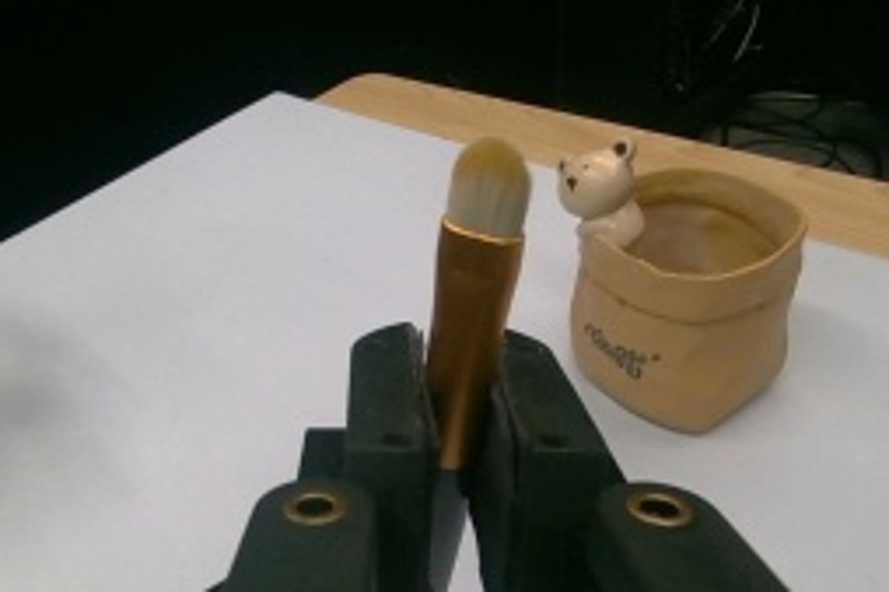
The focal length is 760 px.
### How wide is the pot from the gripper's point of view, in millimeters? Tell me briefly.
I'd put it at 75 millimetres.

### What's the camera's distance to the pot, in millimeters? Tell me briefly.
Looks like 255 millimetres.

